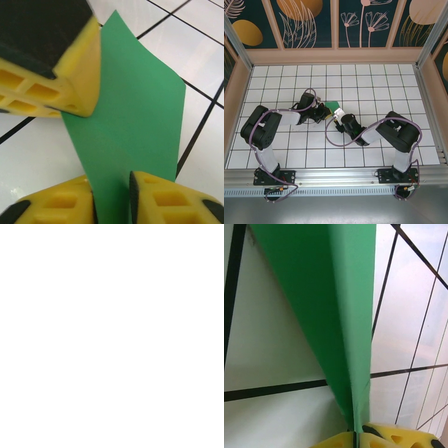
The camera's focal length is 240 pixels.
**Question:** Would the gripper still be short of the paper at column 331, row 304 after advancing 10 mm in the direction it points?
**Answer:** yes

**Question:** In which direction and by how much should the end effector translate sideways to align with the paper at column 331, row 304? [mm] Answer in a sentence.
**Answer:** To be in line with the paper at column 331, row 304, the fingertips should slide 11 mm to the left.

